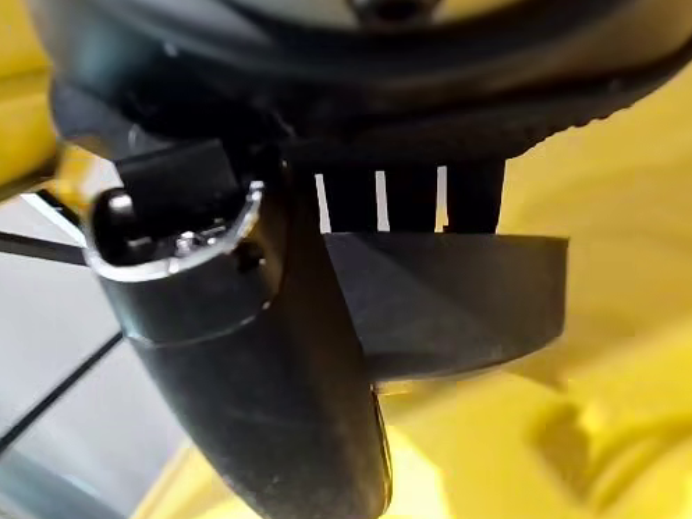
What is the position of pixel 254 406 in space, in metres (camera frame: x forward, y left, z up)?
(0.068, 0.015, -0.024)

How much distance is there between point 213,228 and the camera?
6.1cm

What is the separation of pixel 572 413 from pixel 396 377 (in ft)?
0.314

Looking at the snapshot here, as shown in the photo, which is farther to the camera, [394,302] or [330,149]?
[394,302]

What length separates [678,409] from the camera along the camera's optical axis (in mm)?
117

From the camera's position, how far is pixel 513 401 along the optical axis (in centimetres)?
17.0

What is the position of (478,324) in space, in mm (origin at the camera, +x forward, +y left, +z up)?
(89, -29, -14)

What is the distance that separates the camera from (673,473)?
10.6 centimetres

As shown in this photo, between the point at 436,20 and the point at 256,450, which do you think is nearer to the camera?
the point at 436,20

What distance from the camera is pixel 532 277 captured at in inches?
3.64

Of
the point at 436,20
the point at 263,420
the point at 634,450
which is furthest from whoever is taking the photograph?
the point at 634,450

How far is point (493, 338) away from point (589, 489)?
75mm

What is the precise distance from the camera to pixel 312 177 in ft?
0.229

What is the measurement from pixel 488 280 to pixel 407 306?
2.0 cm

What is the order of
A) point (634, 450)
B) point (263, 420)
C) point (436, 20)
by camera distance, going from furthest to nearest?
point (634, 450) > point (263, 420) > point (436, 20)

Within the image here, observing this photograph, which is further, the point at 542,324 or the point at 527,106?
the point at 542,324

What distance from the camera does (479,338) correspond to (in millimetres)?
89

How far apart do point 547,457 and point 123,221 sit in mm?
148

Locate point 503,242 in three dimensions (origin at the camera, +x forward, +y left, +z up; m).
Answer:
(0.092, -0.035, 0.004)

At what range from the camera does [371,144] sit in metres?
0.062

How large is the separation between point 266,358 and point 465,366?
48mm

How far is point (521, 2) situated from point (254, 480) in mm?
83

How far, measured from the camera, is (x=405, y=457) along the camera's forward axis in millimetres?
196
